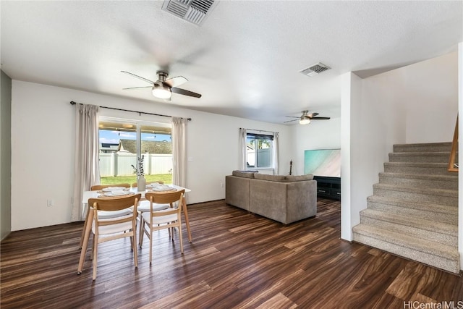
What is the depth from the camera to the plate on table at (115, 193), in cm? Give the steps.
Edge pixels: (103, 194), (130, 192)
Real span across the line of sight ≈ 34.4 cm
Apparent span = sqrt((130 - 103)^2 + (194 - 192)^2) = 27 px
Focal length ≈ 190 px
Depth = focal length * real span / apparent span = 190 * 34.4 / 27 = 242.1 cm
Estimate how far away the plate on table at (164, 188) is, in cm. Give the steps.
Edge pixels: (152, 188), (174, 188)
Real span across the line of sight ≈ 32.4 cm
Apparent span = 174 - 152 = 22 px
Depth = focal length * real span / apparent span = 190 * 32.4 / 22 = 279.8 cm
